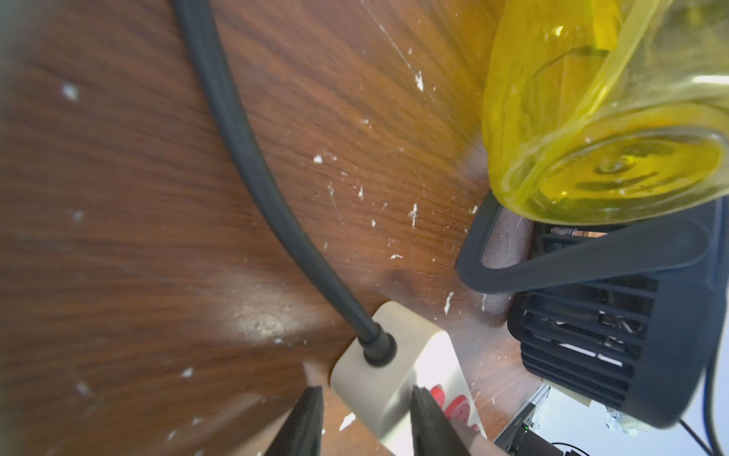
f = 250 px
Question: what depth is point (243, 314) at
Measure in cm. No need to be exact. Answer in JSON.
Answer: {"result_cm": 8}

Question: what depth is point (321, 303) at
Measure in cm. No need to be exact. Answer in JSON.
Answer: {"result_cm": 10}

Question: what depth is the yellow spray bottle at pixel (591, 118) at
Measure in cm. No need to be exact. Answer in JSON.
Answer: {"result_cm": 8}

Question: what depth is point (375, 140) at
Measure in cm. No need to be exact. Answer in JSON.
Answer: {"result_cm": 10}

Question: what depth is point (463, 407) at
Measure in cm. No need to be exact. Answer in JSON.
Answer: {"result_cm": 12}

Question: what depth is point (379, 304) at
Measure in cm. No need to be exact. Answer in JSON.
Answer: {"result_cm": 12}

